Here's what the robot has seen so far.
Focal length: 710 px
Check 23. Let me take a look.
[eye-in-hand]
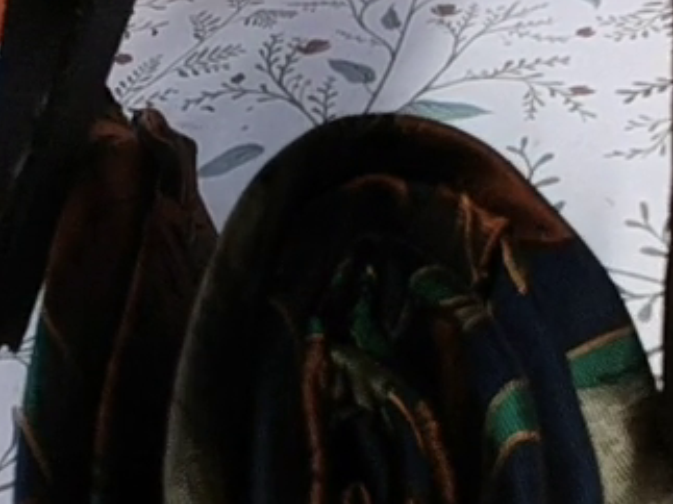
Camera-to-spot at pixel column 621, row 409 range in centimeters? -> 7.4
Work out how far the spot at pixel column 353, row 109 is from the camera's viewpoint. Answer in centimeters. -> 22.0
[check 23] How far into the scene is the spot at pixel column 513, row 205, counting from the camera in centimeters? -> 8.9
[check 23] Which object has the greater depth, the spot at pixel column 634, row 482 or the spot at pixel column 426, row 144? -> spot at pixel column 426, row 144
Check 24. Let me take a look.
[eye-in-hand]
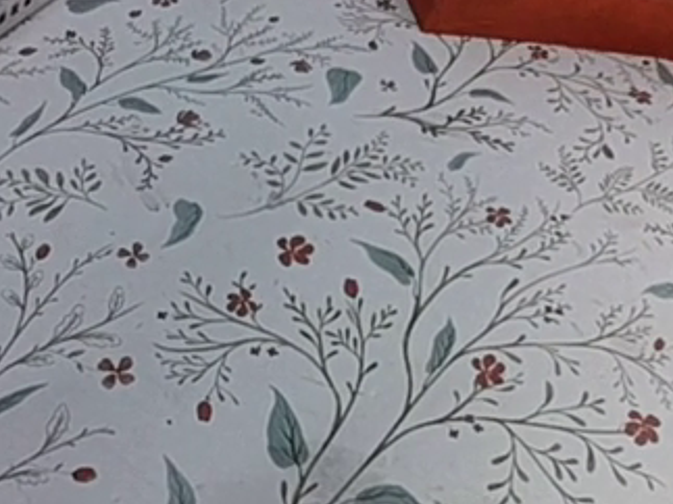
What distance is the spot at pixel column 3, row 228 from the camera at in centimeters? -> 28.0
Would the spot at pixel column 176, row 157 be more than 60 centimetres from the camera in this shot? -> no
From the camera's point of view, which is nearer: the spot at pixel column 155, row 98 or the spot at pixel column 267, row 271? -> spot at pixel column 267, row 271
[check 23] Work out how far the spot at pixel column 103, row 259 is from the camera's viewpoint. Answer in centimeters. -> 8.4
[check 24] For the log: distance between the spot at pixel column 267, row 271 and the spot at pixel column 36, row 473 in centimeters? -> 12.4
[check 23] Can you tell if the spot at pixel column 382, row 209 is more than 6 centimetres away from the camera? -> yes
